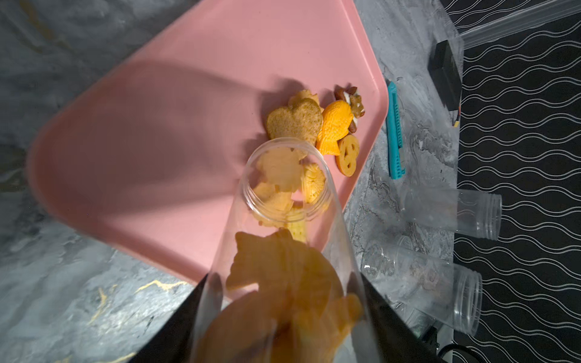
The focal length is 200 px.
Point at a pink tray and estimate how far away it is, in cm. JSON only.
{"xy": [140, 155], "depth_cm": 12.5}
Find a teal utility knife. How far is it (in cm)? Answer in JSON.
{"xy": [394, 127], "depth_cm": 31.8}
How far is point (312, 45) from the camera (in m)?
0.21
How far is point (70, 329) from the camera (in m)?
0.11
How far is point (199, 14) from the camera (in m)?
0.14
